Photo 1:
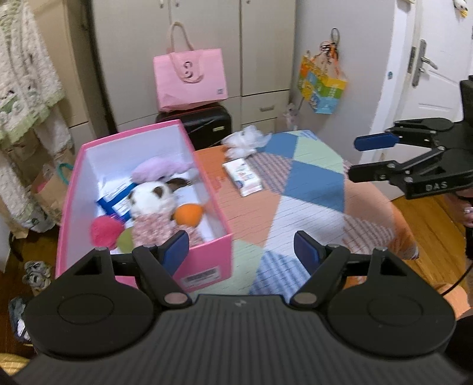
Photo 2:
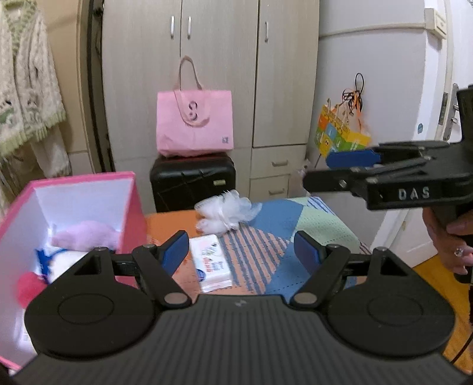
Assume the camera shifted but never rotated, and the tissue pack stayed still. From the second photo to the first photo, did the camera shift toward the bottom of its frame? yes
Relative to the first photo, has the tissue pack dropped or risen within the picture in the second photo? dropped
